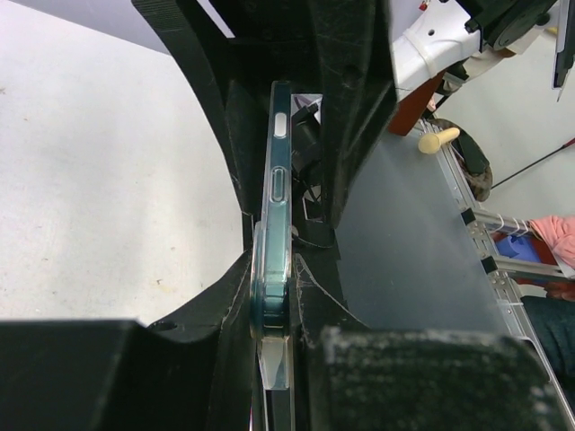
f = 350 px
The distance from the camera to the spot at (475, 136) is 232.8 cm.
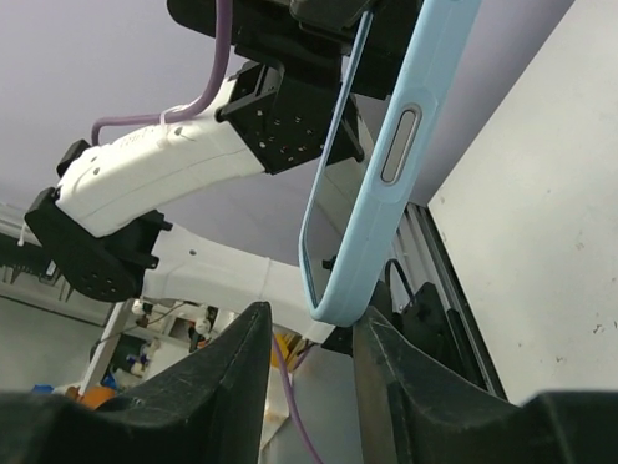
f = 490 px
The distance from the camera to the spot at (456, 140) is 73.5 cm.
